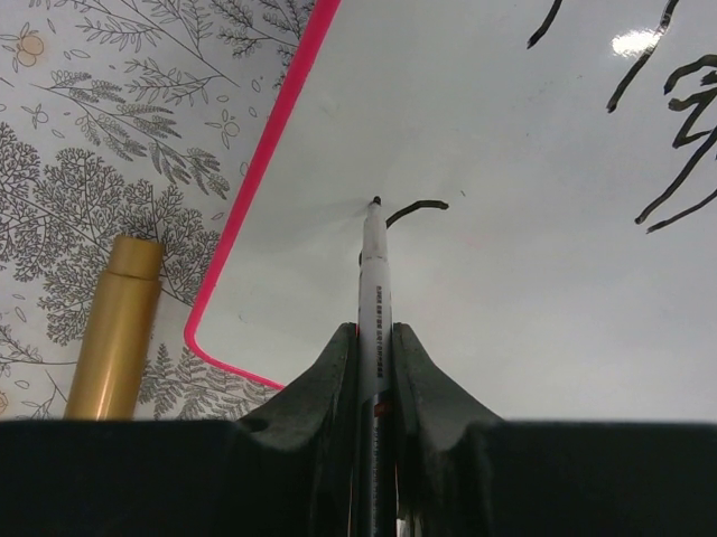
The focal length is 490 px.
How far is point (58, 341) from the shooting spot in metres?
0.27

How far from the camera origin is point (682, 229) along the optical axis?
0.16m

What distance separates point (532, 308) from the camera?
20.3 cm

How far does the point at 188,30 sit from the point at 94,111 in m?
0.07

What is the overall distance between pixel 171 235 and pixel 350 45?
18.5cm

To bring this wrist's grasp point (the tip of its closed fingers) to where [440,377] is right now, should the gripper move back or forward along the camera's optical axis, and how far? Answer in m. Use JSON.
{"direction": "back", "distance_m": 0.050}

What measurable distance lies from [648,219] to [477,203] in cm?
5.9

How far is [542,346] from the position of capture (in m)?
0.22

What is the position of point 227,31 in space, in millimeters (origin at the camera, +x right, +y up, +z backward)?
(-75, 136, -281)

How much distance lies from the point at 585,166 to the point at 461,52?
0.06 meters

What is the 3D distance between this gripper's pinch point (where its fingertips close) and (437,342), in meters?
0.09

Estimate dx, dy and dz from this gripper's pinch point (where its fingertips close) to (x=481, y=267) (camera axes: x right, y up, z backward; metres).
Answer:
(0.044, 0.020, -0.042)

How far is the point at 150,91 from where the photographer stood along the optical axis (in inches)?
10.80

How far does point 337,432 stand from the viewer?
0.08 m

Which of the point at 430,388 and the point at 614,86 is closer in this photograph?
the point at 430,388

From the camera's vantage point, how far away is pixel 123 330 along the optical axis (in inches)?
10.02

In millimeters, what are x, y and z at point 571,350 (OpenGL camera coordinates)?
(99, -38, -220)

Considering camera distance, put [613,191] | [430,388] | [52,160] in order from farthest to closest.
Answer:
[52,160]
[613,191]
[430,388]

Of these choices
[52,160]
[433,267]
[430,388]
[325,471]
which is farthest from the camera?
[52,160]

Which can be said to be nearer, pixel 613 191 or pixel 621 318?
pixel 613 191

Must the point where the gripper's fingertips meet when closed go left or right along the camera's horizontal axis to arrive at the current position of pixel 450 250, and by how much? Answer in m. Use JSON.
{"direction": "right", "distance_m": 0.031}

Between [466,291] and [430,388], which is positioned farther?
[466,291]

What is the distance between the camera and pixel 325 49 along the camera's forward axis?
0.14 metres

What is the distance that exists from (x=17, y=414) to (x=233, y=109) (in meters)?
0.21

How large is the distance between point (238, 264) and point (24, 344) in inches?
5.89

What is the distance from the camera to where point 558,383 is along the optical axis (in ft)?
0.79

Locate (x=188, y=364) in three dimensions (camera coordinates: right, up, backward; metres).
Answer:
(-0.101, -0.057, -0.292)
